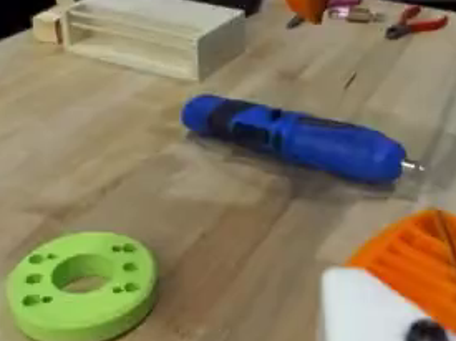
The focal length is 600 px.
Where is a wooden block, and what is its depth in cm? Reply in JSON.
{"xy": [174, 37], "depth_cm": 66.5}
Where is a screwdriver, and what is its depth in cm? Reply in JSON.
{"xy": [344, 149], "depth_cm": 49.5}
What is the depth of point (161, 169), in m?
0.518
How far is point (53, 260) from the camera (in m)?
0.384
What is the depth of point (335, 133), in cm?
50.3
